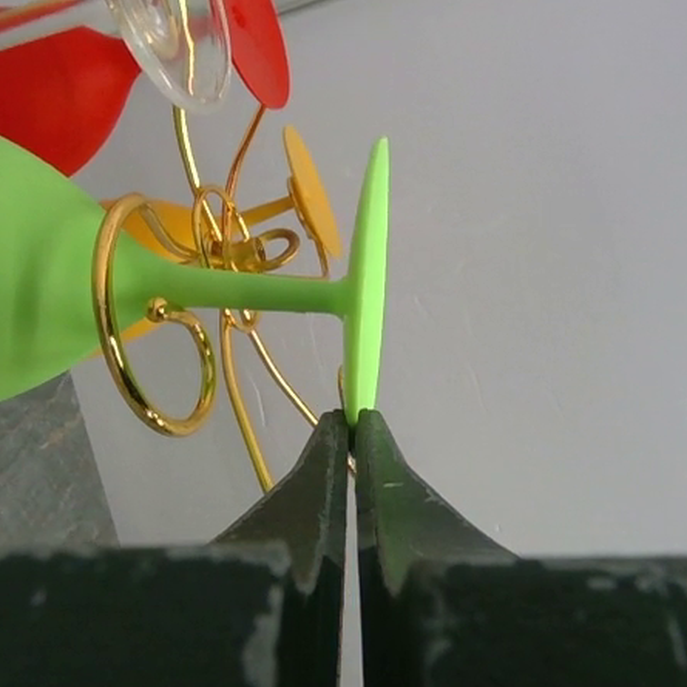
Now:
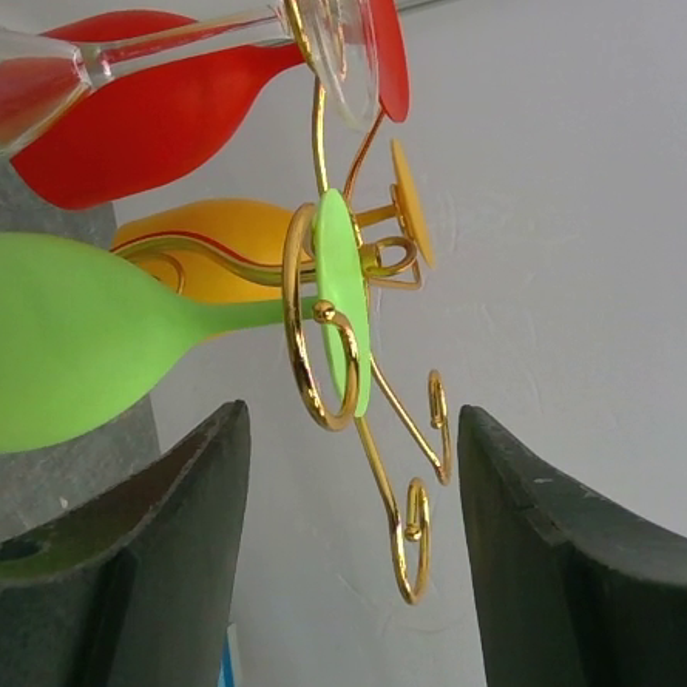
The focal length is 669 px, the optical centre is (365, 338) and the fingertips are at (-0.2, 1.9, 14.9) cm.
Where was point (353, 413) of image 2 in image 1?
[209, 415]
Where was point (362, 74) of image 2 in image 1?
[211, 57]
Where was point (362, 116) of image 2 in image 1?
[204, 98]
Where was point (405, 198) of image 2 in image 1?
[300, 190]
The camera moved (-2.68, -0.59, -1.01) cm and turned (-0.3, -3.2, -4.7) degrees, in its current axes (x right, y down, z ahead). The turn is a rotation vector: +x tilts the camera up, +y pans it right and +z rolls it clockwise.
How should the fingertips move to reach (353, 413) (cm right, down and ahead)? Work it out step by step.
Match in image 1: (209, 415)
Lens distortion: small
Without the rotation = (209, 415) rotated by (0.3, 3.2, 4.7) degrees = (242, 399)
Shift in x = 242 - 353 = -111 px
Pixels from centre = 242 - 365 = -123 px
Depth = (focal length × move right - pixels from centre × move ahead) / shift = (669 × (-2.68) - (-123) × (-1.01)) / (-111) = (-1792.92 - 124.23) / (-111) = -1917.15 / (-111) = 17.3 cm
Right of the camera = (x - centre x) × depth / focal length = (353 - 365) × 17.3 / 669 = -0.3 cm
Down from the camera = (y - centre y) × depth / focal length = (413 - 338) × 17.3 / 669 = 1.9 cm
Offset = (right, down, depth) - fingertips = (-0.3, 1.9, 17.3) - (-0.2, 1.9, 14.9) = (-0.1, 0.0, 2.4) cm
Would the fingertips close on that exact spot? maybe
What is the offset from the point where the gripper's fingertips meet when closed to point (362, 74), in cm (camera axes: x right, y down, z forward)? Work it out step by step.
Match in image 1: (211, 57)
Lens distortion: small
Without the rotation = (211, 57) rotated by (0.3, 3.2, 4.7) degrees = (273, 46)
Shift in x = 273 - 362 = -89 px
Pixels from centre = 273 - 365 = -92 px
Depth = (focal length × move right - pixels from centre × move ahead) / shift = (669 × (-2.68) - (-92) × (-1.01)) / (-89) = (-1792.92 - 92.92) / (-89) = -1885.84 / (-89) = 21.2 cm
Right of the camera = (x - centre x) × depth / focal length = (362 - 365) × 21.2 / 669 = -0.1 cm
Down from the camera = (y - centre y) × depth / focal length = (74 - 338) × 21.2 / 669 = -8.4 cm
Offset = (right, down, depth) - fingertips = (-0.1, -8.4, 21.2) - (-0.2, 1.9, 14.9) = (0.1, -10.3, 6.3) cm
Would the fingertips close on that exact spot? no
